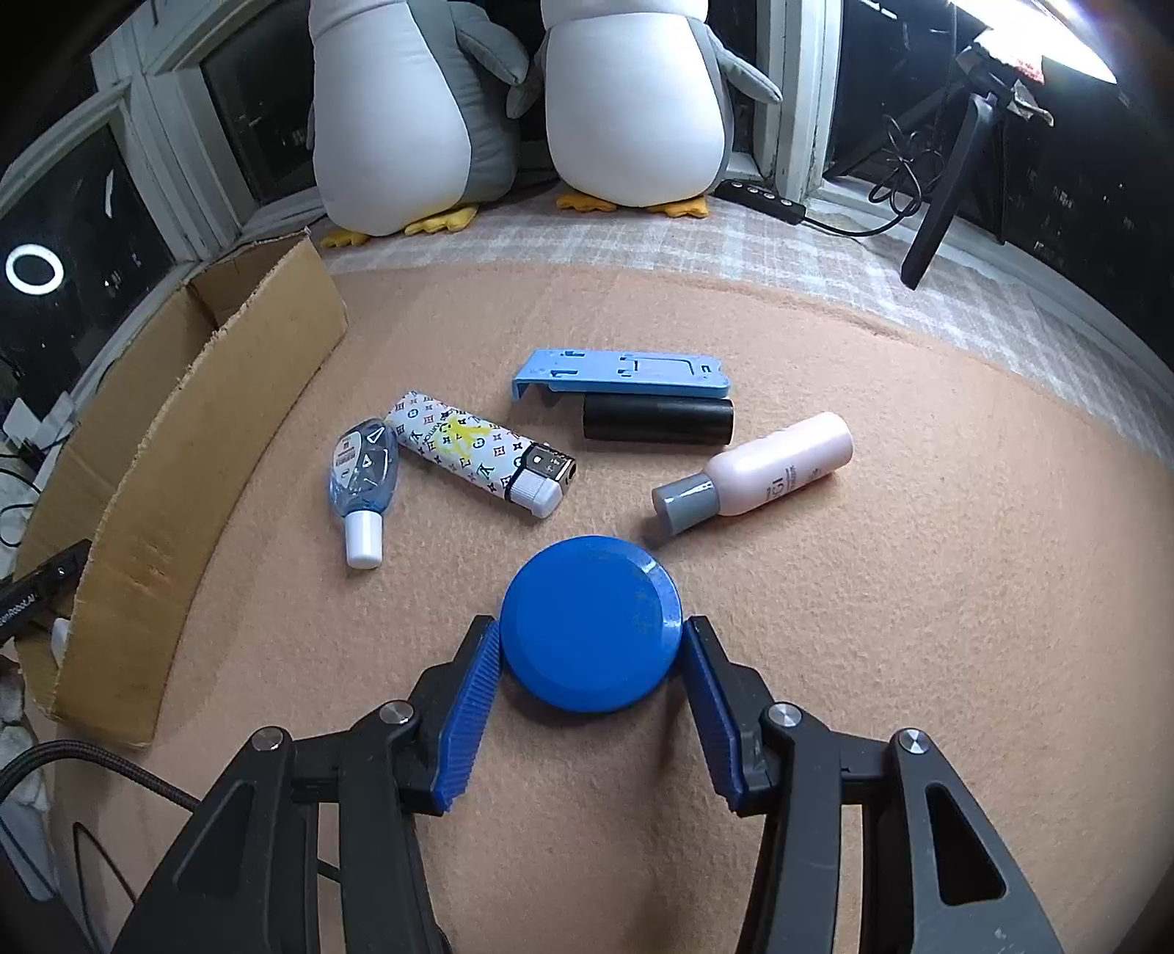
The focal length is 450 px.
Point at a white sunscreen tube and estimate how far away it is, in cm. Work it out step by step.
Location: (752, 475)
Edges: (741, 445), (766, 502)
Span in the image = √((766 − 741)² + (502 − 445)²) = 62 px
Physical span ≈ 1.9 cm
Distance from the camera = focal length × physical span / span in the image = 450 × 1.9 / 62 = 13.8 cm
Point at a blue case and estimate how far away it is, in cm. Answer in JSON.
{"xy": [577, 372], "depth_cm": 15.9}
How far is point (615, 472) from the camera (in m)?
0.16
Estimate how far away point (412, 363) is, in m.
0.20
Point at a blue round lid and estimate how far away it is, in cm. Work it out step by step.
Location: (593, 610)
Edges: (500, 624), (681, 624)
Span in the image = 681 − 500 = 181 px
Physical span ≈ 4.8 cm
Distance from the camera = focal length × physical span / span in the image = 450 × 4.8 / 181 = 11.9 cm
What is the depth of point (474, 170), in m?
0.24
